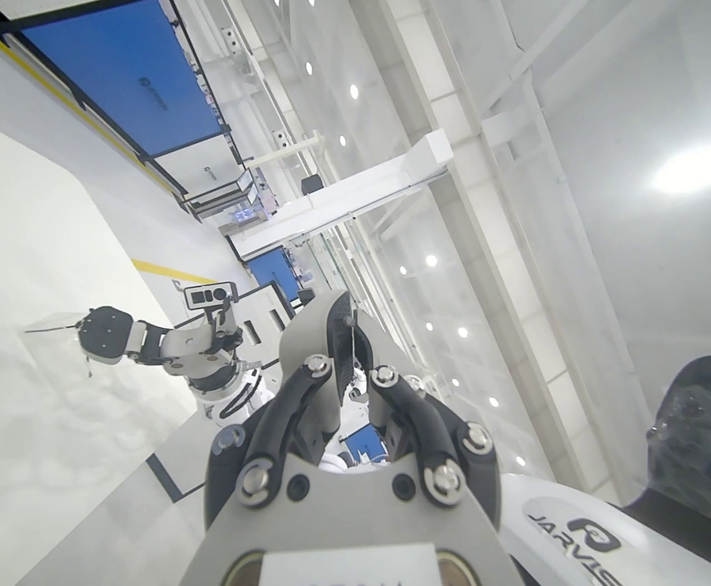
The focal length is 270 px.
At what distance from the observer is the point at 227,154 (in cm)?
292.9

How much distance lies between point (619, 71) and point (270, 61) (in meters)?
5.284

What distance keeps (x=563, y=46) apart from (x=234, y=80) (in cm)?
460.8

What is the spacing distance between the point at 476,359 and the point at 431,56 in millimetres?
3932

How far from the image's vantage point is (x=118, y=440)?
0.334 meters

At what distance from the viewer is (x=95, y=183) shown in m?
1.520

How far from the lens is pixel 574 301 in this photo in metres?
2.428

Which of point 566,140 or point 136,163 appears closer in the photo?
point 566,140

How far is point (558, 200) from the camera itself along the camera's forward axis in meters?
2.172

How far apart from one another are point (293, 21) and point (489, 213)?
14.742 ft

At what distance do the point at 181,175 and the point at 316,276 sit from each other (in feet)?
8.576

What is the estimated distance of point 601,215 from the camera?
1.894m

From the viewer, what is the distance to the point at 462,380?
462.3 cm

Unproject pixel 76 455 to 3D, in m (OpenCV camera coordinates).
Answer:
(-0.313, 0.165, 0.273)

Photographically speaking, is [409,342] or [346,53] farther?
[409,342]

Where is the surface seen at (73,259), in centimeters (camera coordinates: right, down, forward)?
(-46.4, -8.5, 40.8)

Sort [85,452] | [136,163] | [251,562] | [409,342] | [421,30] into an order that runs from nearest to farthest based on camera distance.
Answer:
[251,562] < [85,452] < [136,163] < [421,30] < [409,342]

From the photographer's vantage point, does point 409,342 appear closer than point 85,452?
No

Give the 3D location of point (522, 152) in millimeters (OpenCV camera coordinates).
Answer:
(1595, -1473, 2318)

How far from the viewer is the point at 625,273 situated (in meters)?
1.904

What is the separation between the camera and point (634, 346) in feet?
6.752

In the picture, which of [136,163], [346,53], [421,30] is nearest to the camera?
[136,163]

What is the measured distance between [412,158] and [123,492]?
11.177 ft
